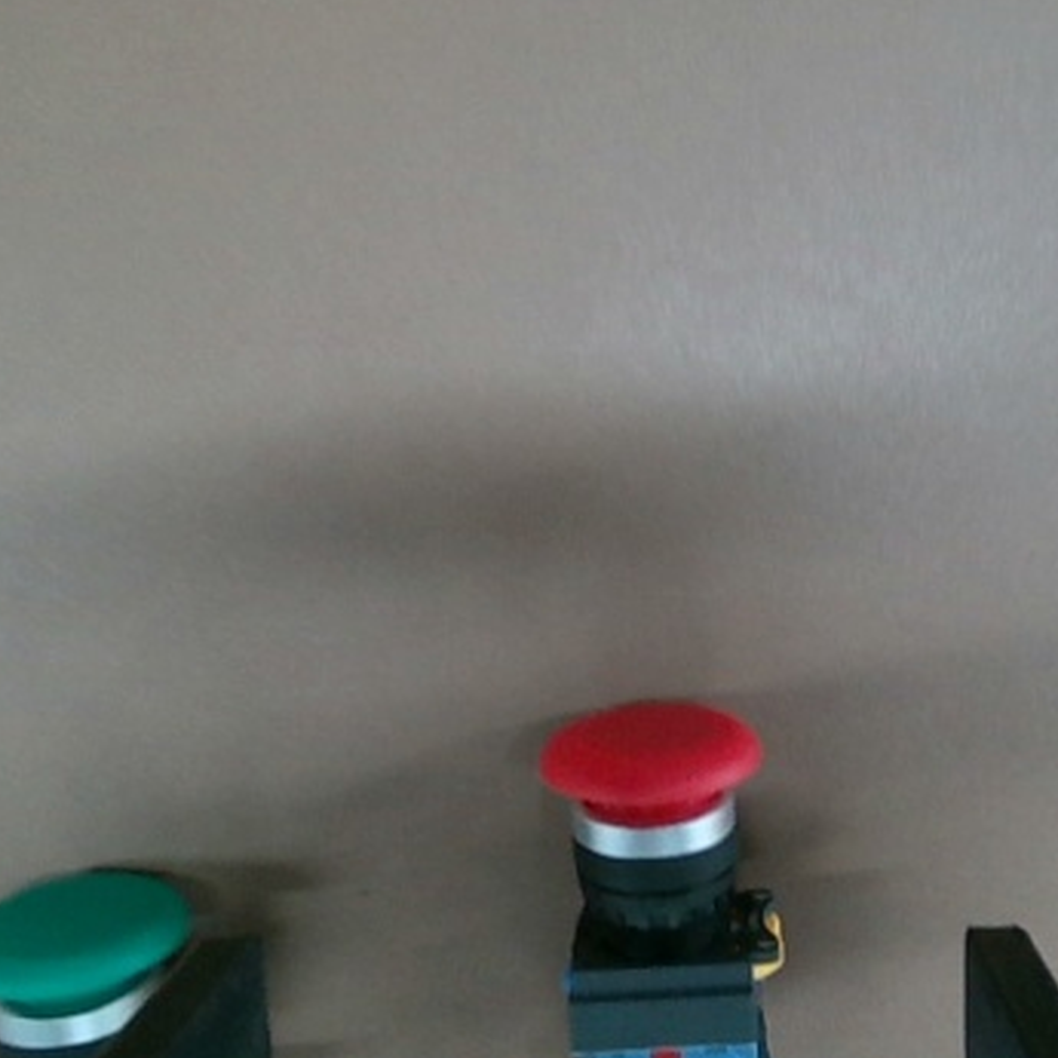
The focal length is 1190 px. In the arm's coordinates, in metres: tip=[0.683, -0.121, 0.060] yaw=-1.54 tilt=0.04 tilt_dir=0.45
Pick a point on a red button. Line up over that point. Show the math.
Red button: at (651, 946)
Where the gripper would land: (633, 847)
Offset right in the picture ≈ 0.002 m
Offset up in the picture ≈ -0.020 m
Picture right, in the arm's axes = (cos(yaw), sin(yaw)) = (cos(-1.54), sin(-1.54)) = (0.031, -1.000)
Picture up, in the arm's axes = (-sin(yaw), cos(yaw)) = (1.000, 0.031)
Move = offset right × picture right + offset up × picture up = 0.002 × (0.031, -1.000) + (-0.020) × (1.000, 0.031) = (-0.020, -0.003) m
New position = tip + move = (0.683, -0.121) + (-0.020, -0.003) = (0.663, -0.124) m
Distance to move = √((-0.020)² + (-0.003)²) = 0.02022 m
Lined up to begin with (within 0.02 m)? 0.02022 ≥ 0.02, so no
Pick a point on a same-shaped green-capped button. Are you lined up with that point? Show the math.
Same-shaped green-capped button: at (69, 964)
Where the gripper would land: (633, 847)
Offset right in the picture ≈ -0.101 m
Offset up in the picture ≈ -0.020 m
Picture right, in the arm's axes = (cos(yaw), sin(yaw)) = (cos(-1.54), sin(-1.54)) = (0.031, -1.000)
Picture up, in the arm's axes = (-sin(yaw), cos(yaw)) = (1.000, 0.031)
Move = offset right × picture right + offset up × picture up = -0.101 × (0.031, -1.000) + (-0.020) × (1.000, 0.031) = (-0.023, 0.100) m
New position = tip + move = (0.683, -0.121) + (-0.023, 0.100) = (0.660, -0.021) m
Distance to move = √((-0.023)² + 0.100²) = 0.103 m
Lined up (within 0.02 m)? 0.103 ≥ 0.02, so no
